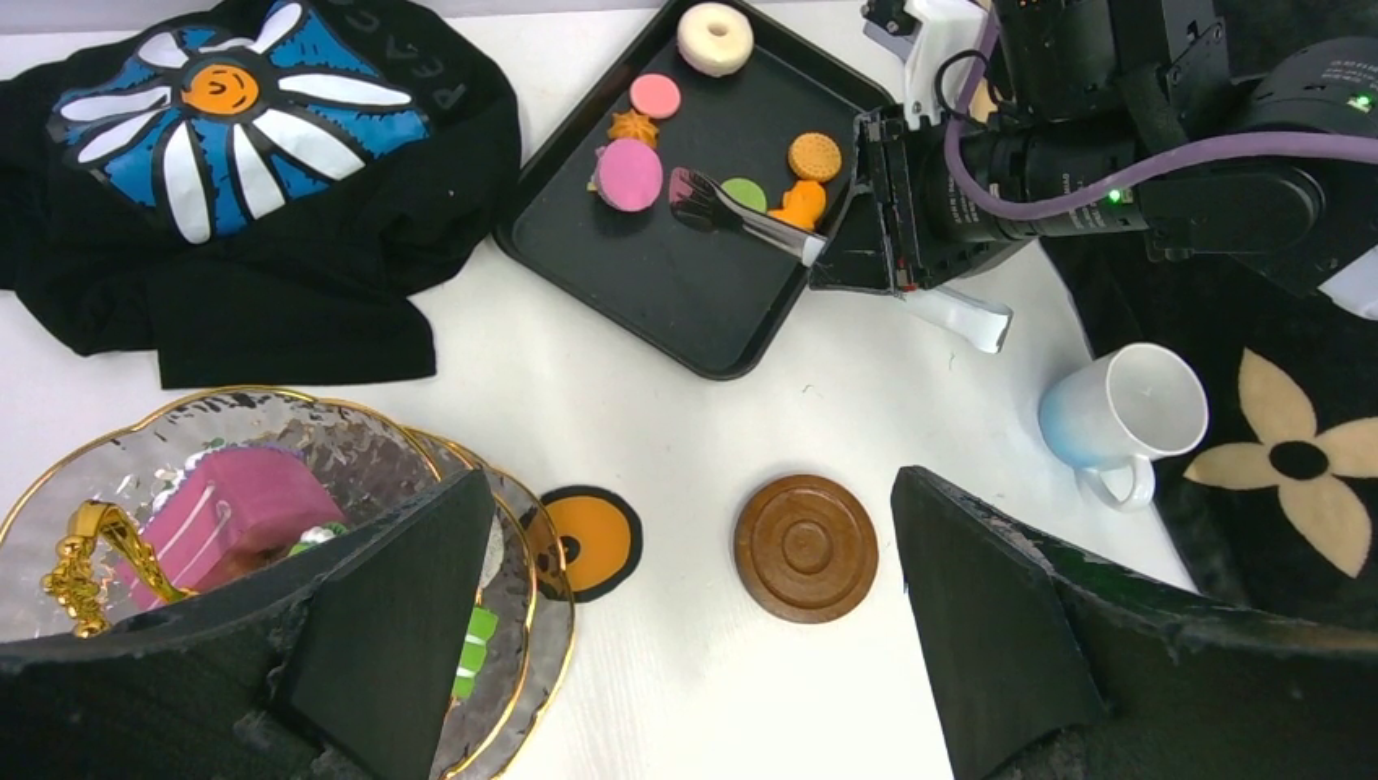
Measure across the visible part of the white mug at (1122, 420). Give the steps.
Real size ≈ 11.3 cm
Edge pixels: (1076, 469), (1180, 360)
Apparent size = sqrt((1180 - 1076)^2 + (469 - 360)^2) = 151 px
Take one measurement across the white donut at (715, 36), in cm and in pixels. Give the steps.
Real size ≈ 6.8 cm
Edge pixels: (676, 40), (753, 40)
Apparent size = 753 - 676 = 77 px
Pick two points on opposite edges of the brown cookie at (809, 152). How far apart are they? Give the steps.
Real size ≈ 5.0 cm
Edge pixels: (795, 138), (834, 177)
Apparent size = sqrt((834 - 795)^2 + (177 - 138)^2) = 55 px
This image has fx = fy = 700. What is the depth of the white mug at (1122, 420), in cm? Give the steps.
Depth = focal length * real size / apparent size = 700 * 11.3 / 151 = 52.4 cm
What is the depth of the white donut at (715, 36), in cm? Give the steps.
Depth = focal length * real size / apparent size = 700 * 6.8 / 77 = 61.8 cm
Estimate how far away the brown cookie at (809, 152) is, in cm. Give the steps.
Depth = focal length * real size / apparent size = 700 * 5.0 / 55 = 63.6 cm
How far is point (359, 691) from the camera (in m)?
0.09
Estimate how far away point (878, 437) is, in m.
0.57
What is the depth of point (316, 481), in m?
0.26
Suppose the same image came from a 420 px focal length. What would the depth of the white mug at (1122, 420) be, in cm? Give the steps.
Depth = focal length * real size / apparent size = 420 * 11.3 / 151 = 31.4 cm
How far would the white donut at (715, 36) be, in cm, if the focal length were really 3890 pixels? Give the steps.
Depth = focal length * real size / apparent size = 3890 * 6.8 / 77 = 343.5 cm
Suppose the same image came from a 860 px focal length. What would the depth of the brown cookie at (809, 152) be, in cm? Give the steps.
Depth = focal length * real size / apparent size = 860 * 5.0 / 55 = 78.2 cm
